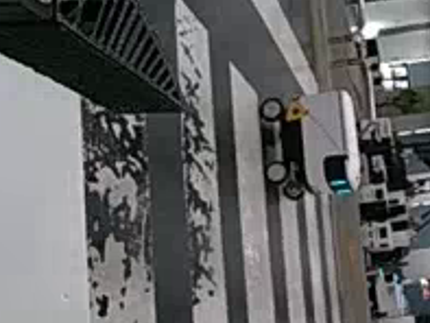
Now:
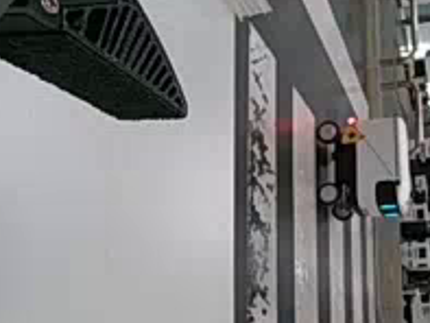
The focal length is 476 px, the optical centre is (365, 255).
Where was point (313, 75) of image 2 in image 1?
[253, 52]
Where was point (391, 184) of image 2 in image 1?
[339, 159]
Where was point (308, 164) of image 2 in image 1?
[253, 143]
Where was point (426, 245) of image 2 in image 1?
[387, 225]
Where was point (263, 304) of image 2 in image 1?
[209, 285]
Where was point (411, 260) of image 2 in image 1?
[372, 241]
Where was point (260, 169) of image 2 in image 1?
[197, 146]
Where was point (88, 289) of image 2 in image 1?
out of view
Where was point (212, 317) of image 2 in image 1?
[50, 245]
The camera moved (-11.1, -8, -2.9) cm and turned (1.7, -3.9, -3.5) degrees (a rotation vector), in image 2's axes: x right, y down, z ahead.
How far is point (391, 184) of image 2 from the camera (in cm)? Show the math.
Match in image 1: (339, 159)
Lens distortion: small
Without the rotation = (339, 159) rotated by (-1.7, 3.9, 3.5) degrees = (377, 173)
Disparity in x = 377 - 391 = -14 px
Pixels from centre = 377 - 365 = 12 px
Depth = (focal length * move right - pixels from centre * move ahead) / disparity = (476 * (-11.1) - 12 * (-2.9)) / (-14) = (-5283.6 - (-34.8)) / (-14) = -5248.8 / (-14) = 374.9 cm
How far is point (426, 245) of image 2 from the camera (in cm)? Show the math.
Match in image 1: (387, 225)
Lens distortion: small
Without the rotation = (387, 225) rotated by (-1.7, 3.9, 3.5) degrees = (421, 241)
Disparity in x = 421 - 426 = -5 px, too small to triangulate
Depth by eye: about 911.1 cm
